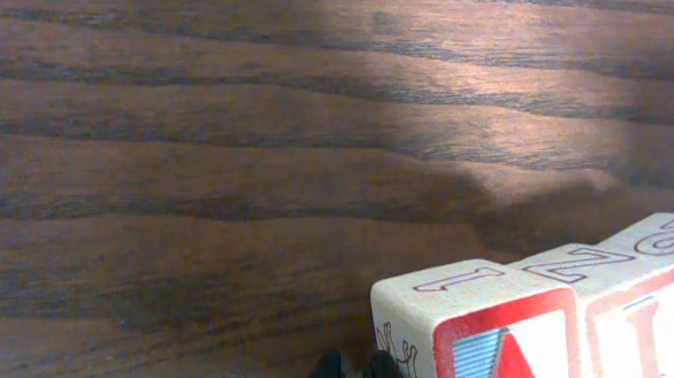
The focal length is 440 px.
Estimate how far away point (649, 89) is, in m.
0.118
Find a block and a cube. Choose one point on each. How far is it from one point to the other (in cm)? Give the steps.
Block: pixel (474, 318), depth ~ 7.3 cm
Cube: pixel (638, 314), depth ~ 8.3 cm
Offset in the image plane ~ 3.5 cm
Depth offset = 8.3 - 7.3 = 1.0 cm
Distance = sqrt(offset in the image plane**2 + depth offset**2) = sqrt(3.5**2 + 1.0**2) = 3.6 cm
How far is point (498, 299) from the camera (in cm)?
7.5
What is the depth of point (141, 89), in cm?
8.1
